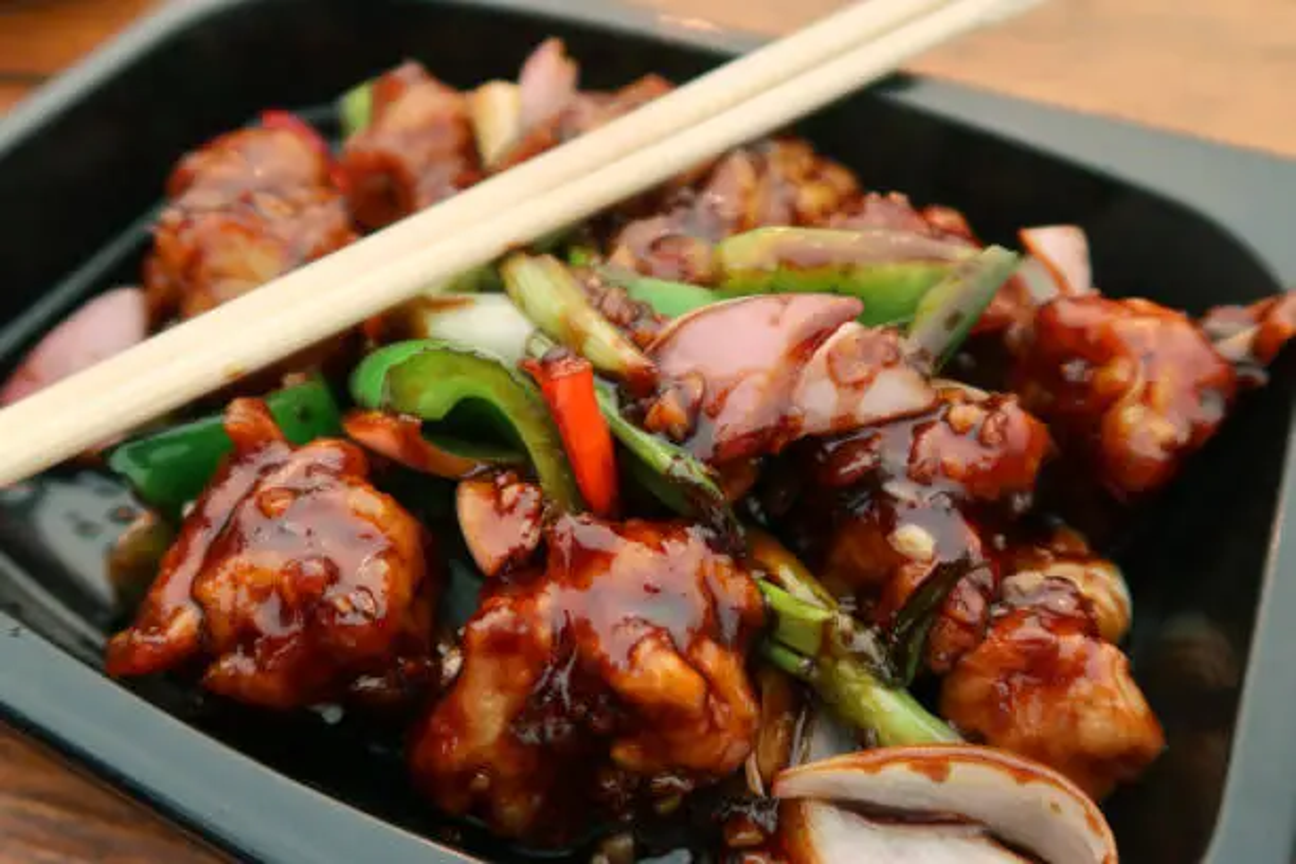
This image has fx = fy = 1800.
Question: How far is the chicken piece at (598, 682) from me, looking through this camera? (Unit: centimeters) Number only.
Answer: 24.8

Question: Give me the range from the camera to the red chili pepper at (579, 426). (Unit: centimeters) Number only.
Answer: 26.0

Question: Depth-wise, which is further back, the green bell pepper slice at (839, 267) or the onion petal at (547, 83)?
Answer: onion petal

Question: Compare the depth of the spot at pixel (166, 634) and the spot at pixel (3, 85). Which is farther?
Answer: spot at pixel (3, 85)

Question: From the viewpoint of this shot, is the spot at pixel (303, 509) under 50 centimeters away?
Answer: yes

